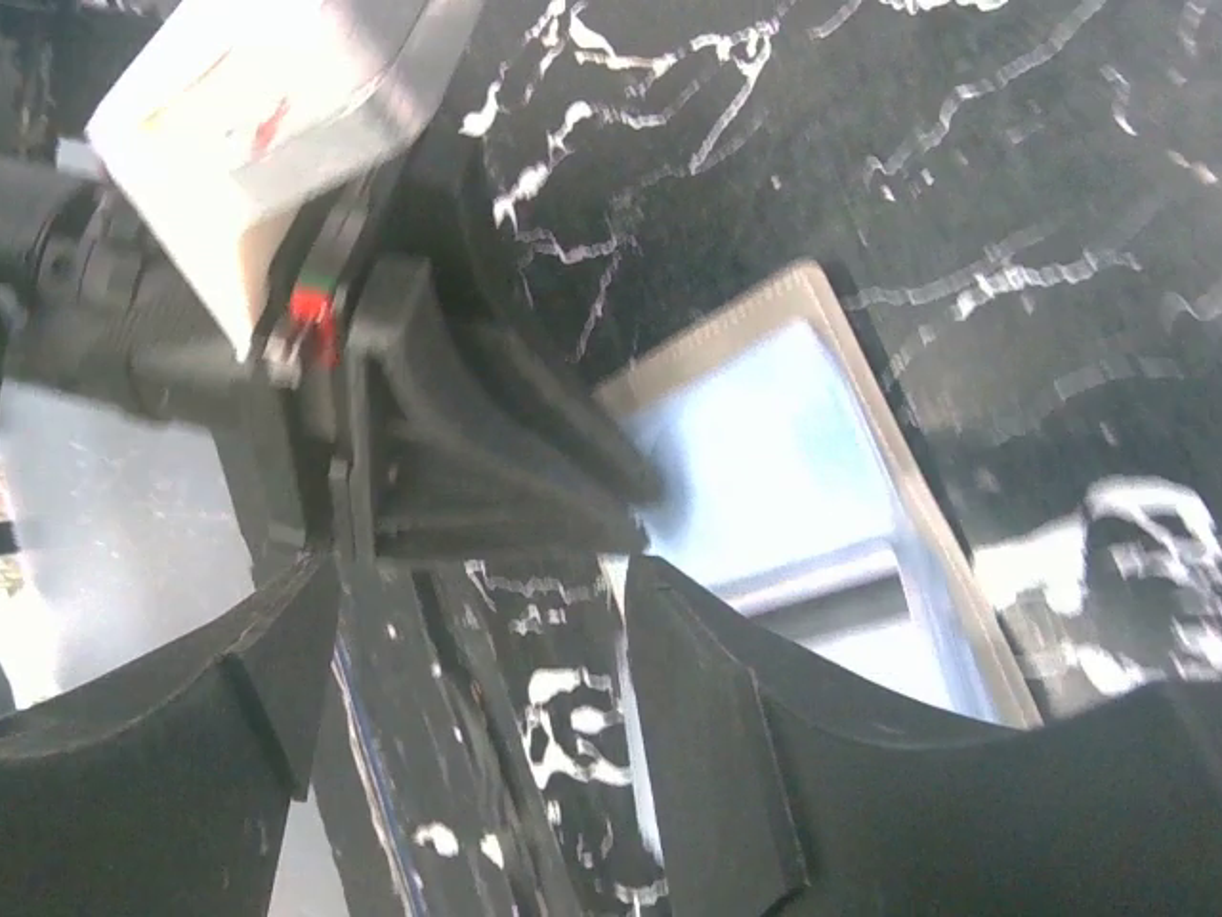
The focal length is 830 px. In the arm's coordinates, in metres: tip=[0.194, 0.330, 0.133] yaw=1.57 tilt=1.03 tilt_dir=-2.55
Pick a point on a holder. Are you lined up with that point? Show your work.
Holder: pixel (806, 476)
Spot straight below the gripper: (737, 503)
Offset right in the picture ~ 0.020 m
Offset up in the picture ~ 0.009 m
Picture right, in the arm's axes = (cos(yaw), sin(yaw)) = (cos(1.57), sin(1.57)) = (0.001, 1.000)
Picture up, in the arm's axes = (-sin(yaw), cos(yaw)) = (-1.000, 0.001)
Move = offset right * picture right + offset up * picture up = 0.020 * (0.001, 1.000) + 0.009 * (-1.000, 0.001) = (-0.009, 0.020) m
New position = tip + move = (0.194, 0.330) + (-0.009, 0.020) = (0.185, 0.350) m
Distance to move = sqrt((-0.009)**2 + 0.020**2) = 0.022 m
Lined up (within 0.02 m)? 0.022 >= 0.02, so no
